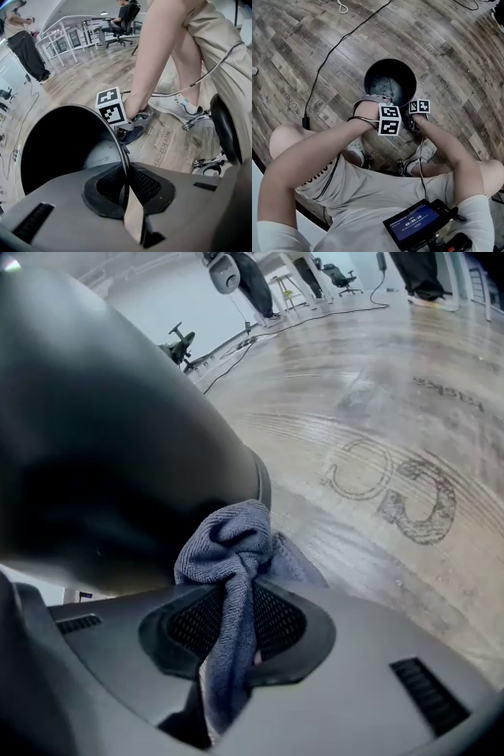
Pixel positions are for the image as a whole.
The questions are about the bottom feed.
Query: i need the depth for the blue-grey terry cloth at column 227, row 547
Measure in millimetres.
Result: Seen from the camera, the blue-grey terry cloth at column 227, row 547 lies at a depth of 97 mm.
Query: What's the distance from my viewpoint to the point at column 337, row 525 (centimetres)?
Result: The point at column 337, row 525 lies at roughly 10.3 cm from the camera.
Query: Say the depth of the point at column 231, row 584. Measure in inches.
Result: The estimated depth of the point at column 231, row 584 from the camera is 3.6 in.
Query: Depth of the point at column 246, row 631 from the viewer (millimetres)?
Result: Measured from the camera, the point at column 246, row 631 is 91 mm away.
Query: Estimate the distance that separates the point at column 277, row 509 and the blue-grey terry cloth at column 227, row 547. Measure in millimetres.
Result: Straight-line distance, the point at column 277, row 509 to the blue-grey terry cloth at column 227, row 547: 60 mm.
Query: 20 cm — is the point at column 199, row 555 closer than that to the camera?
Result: Yes
